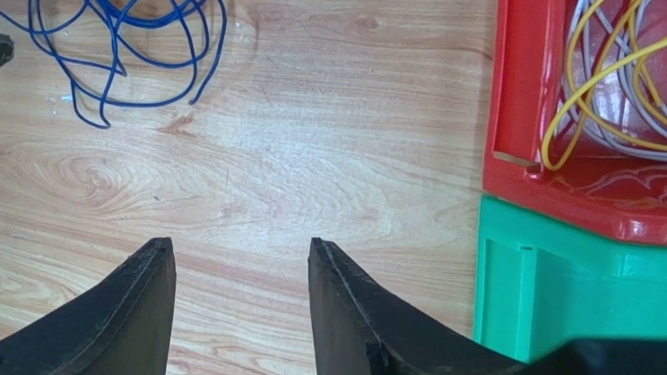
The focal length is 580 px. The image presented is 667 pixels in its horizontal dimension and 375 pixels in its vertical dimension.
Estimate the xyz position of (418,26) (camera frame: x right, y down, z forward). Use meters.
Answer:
(0.036, -0.071, 0.263)

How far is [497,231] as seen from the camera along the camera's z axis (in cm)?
23.6

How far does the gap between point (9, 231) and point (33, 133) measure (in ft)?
0.238

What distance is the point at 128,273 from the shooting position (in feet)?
0.363

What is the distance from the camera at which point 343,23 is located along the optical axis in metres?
0.270

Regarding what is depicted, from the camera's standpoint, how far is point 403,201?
0.929 ft

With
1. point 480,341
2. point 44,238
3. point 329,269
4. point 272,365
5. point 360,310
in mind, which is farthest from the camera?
point 44,238

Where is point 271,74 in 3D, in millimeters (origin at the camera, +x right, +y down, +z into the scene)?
(-31, -56, 284)

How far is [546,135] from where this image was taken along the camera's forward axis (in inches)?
8.11

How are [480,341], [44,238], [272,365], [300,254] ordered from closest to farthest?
[480,341] → [300,254] → [272,365] → [44,238]

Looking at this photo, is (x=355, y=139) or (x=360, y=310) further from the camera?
(x=355, y=139)

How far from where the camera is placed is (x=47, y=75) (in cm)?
31.7

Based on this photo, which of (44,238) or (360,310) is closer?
(360,310)

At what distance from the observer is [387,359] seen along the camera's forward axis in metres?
0.073

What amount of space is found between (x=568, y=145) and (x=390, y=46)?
0.279ft

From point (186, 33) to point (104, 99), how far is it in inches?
2.49

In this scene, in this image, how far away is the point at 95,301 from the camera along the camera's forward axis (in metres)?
0.094

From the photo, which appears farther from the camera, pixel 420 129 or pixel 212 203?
pixel 212 203

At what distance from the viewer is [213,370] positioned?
33.3 cm

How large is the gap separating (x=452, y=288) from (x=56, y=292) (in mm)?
244

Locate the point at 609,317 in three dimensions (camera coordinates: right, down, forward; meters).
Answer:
(0.117, 0.056, 0.269)

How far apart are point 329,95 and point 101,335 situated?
21.2 cm
